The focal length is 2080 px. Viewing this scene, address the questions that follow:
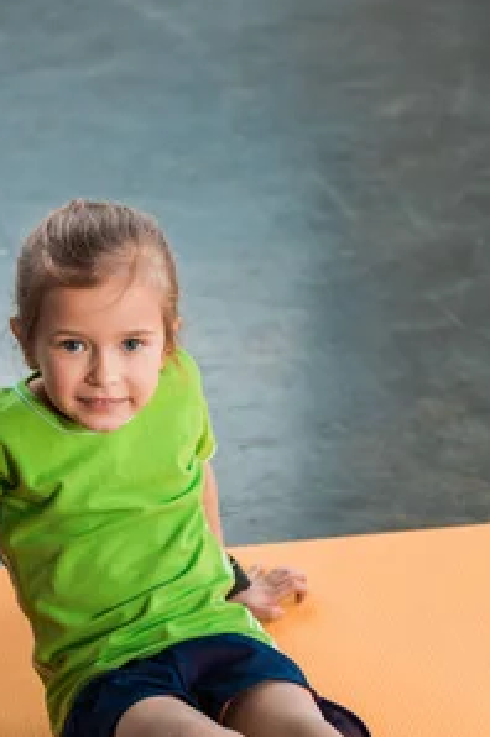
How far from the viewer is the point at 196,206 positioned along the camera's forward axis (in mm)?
4180

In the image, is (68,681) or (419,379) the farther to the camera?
(419,379)

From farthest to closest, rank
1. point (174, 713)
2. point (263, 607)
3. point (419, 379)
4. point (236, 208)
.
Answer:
point (236, 208) → point (419, 379) → point (263, 607) → point (174, 713)

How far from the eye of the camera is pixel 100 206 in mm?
2279

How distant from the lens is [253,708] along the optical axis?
233 cm

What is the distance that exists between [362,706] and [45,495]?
0.51 metres

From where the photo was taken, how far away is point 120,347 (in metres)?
2.28

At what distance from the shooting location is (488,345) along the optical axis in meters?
3.65

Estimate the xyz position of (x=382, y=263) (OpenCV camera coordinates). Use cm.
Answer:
(26, -20, 395)

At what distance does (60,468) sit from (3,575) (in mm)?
566

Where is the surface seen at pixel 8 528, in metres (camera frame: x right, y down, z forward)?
(-0.28, 0.19, 2.41)

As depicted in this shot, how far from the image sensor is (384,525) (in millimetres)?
3085

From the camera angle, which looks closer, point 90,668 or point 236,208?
point 90,668

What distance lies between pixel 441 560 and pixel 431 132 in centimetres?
178

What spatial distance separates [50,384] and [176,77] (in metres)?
2.59

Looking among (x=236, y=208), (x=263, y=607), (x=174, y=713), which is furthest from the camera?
(x=236, y=208)

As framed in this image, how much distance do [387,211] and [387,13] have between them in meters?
1.17

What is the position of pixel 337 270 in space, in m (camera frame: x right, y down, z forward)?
(0.17, -0.18, 3.91)

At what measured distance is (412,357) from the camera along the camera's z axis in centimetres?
361

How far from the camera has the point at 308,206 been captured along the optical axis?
4.17m

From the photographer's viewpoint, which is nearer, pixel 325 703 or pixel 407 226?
pixel 325 703

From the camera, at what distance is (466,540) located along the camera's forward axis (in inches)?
118

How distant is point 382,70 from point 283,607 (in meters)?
2.31
